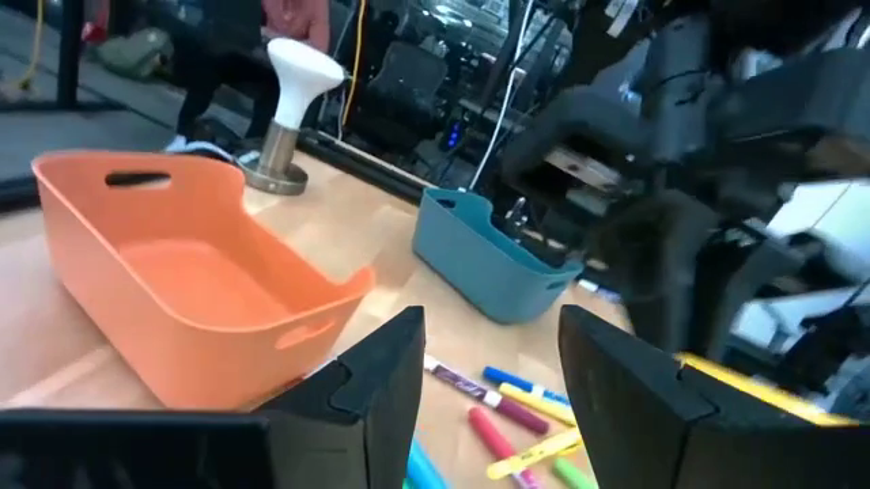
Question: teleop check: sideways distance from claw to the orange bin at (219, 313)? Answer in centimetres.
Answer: Left by 17.8 centimetres.

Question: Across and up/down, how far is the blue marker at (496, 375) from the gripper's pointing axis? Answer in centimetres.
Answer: Right by 4.2 centimetres, down by 19.0 centimetres.

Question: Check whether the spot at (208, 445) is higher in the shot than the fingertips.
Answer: No.

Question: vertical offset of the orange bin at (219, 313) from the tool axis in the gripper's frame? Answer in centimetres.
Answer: Down by 10.5 centimetres.

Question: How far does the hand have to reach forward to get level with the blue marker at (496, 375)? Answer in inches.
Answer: 9.5 inches.

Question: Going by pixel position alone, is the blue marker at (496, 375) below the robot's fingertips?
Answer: Yes.

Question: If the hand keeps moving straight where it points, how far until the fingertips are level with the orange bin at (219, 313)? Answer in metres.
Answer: 0.200 metres.

